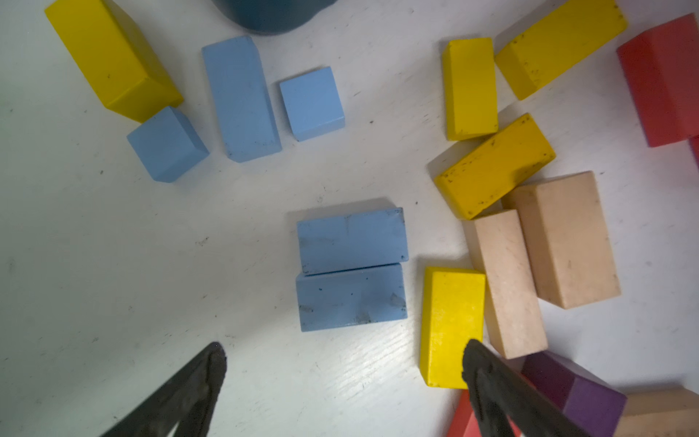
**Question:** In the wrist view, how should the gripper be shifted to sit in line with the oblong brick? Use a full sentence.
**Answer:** In the wrist camera view, aligning the jaws with the oblong brick takes a move of 5.8 cm left and 8.0 cm up.

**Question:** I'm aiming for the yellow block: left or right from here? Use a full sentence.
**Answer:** To reach the yellow block, the hand has to go right.

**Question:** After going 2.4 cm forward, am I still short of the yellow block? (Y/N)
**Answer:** Y

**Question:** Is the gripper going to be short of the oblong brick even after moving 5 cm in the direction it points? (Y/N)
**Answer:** Y

